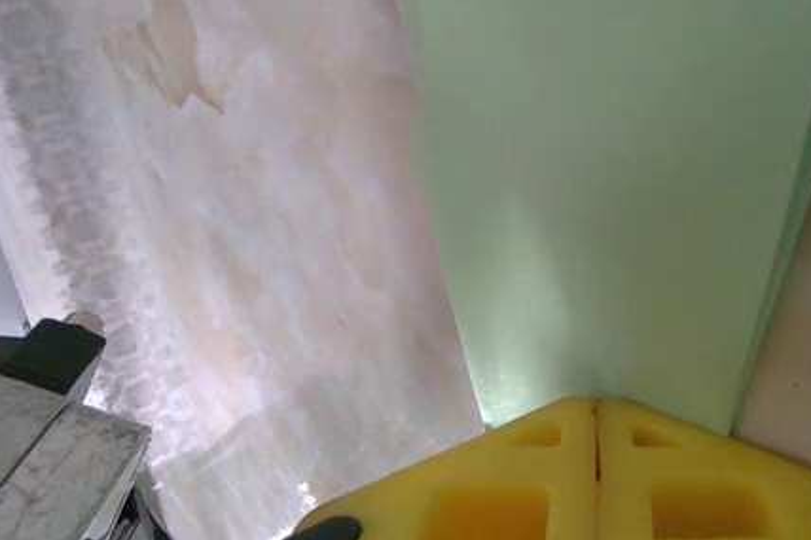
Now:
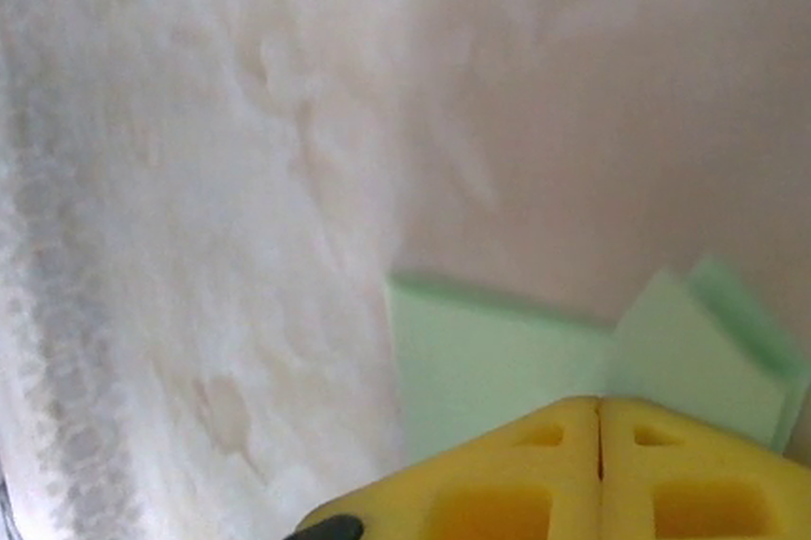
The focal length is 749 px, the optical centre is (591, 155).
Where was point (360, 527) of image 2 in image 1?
on the gripper
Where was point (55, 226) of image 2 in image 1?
out of view
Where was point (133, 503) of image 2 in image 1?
[116, 251]
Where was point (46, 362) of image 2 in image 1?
[24, 139]
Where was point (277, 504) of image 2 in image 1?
[236, 133]
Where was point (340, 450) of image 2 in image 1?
out of view
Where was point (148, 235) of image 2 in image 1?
out of view
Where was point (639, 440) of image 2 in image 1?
on the gripper
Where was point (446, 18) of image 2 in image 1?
out of view
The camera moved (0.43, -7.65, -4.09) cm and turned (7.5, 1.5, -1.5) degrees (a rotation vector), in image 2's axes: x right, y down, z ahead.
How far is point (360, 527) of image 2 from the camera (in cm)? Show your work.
Same point in image 1: it moves with the camera, so can't triangulate
Depth by eye ≈ 6.2 cm
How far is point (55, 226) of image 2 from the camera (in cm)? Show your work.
Same point in image 1: out of view, so can't triangulate
Depth by eye ≈ 30.6 cm
